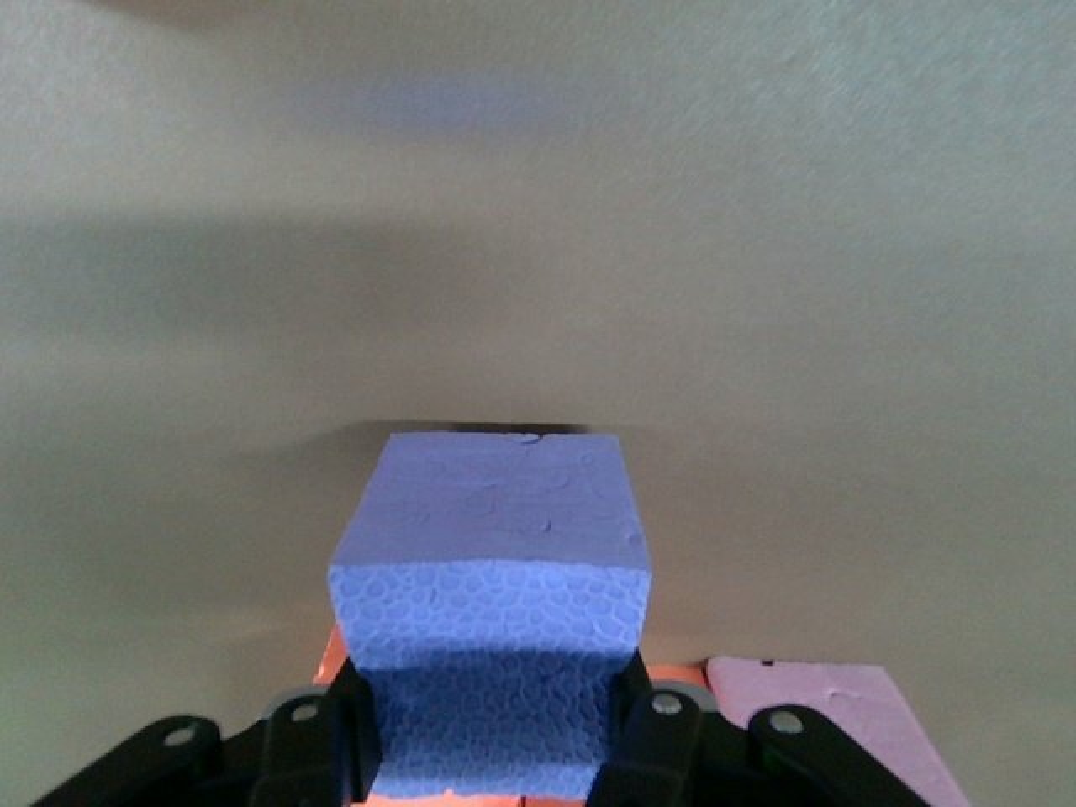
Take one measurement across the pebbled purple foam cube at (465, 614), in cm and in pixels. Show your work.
Real span ~ 5.6 cm
Edge pixels: (336, 613), (642, 616)
Apparent span = sqrt((642 - 336)**2 + (616 - 613)**2) = 306 px
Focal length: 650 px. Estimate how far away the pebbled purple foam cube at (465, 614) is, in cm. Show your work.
Distance from the camera = focal length * real span / apparent span = 650 * 5.6 / 306 = 11.9 cm
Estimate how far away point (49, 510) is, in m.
0.201
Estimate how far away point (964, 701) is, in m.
0.224
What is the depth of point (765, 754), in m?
0.101
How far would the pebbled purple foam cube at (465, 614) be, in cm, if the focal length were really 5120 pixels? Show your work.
Distance from the camera = focal length * real span / apparent span = 5120 * 5.6 / 306 = 93.7 cm
